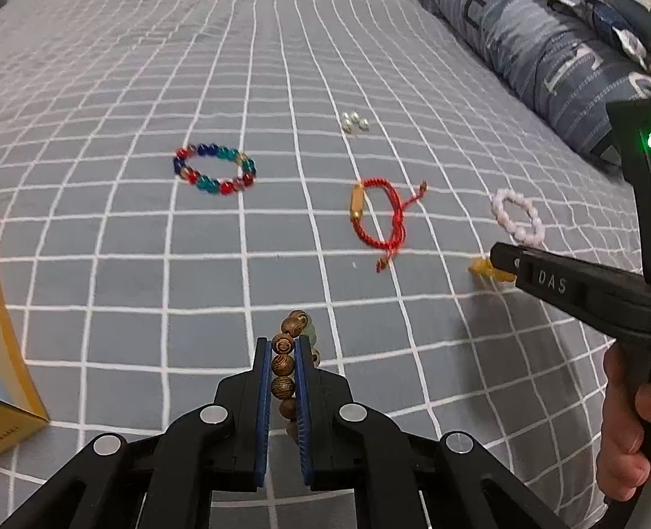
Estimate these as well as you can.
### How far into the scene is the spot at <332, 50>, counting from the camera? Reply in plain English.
From the lens, the spot at <332, 50> is about 50.8 cm away.

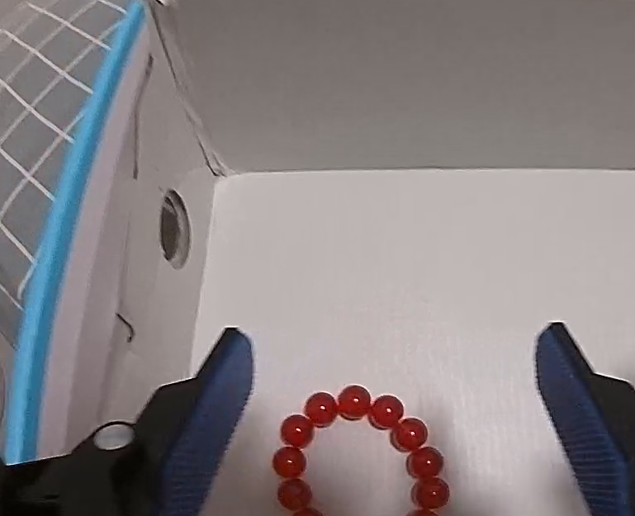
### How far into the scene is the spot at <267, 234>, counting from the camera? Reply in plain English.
From the lens, the spot at <267, 234> is about 25.1 cm away.

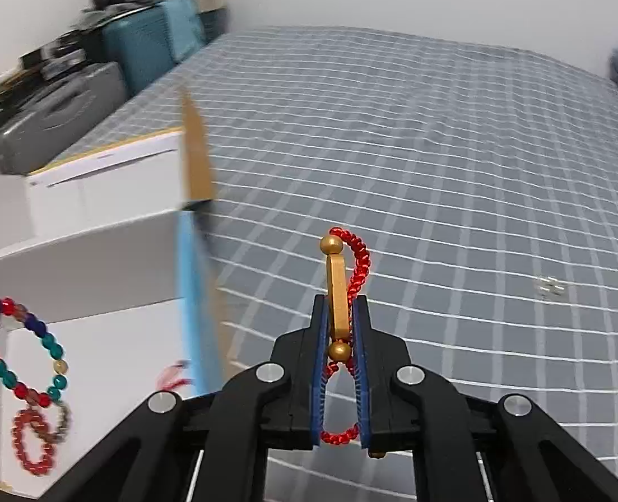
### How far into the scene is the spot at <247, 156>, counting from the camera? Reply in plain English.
From the lens, the spot at <247, 156> is about 57.8 cm away.

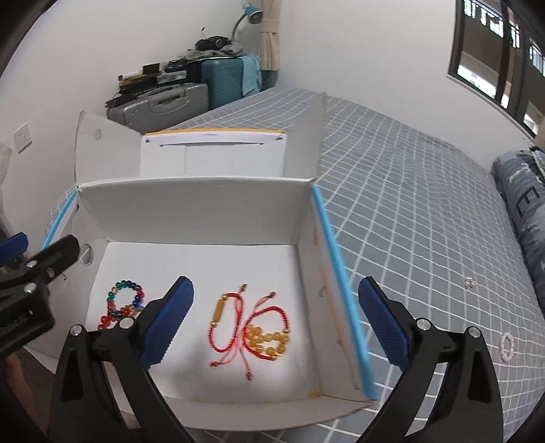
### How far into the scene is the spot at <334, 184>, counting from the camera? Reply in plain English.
From the lens, the spot at <334, 184> is about 47.5 cm away.

